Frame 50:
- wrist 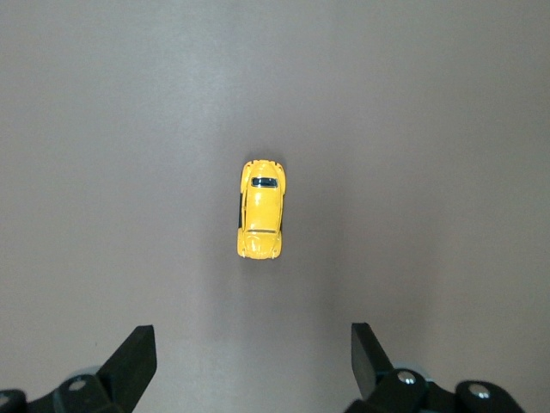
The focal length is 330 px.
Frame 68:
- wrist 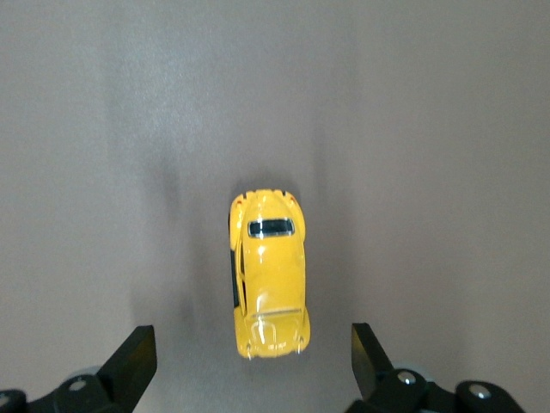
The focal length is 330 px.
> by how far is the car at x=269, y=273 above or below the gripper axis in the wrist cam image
Shift 1.8 cm up to line up.
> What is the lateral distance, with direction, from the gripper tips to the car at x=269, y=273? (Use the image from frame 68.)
I'd say 0.7 cm to the right.
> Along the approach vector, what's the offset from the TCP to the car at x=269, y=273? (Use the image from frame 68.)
The car at x=269, y=273: 3.2 cm.
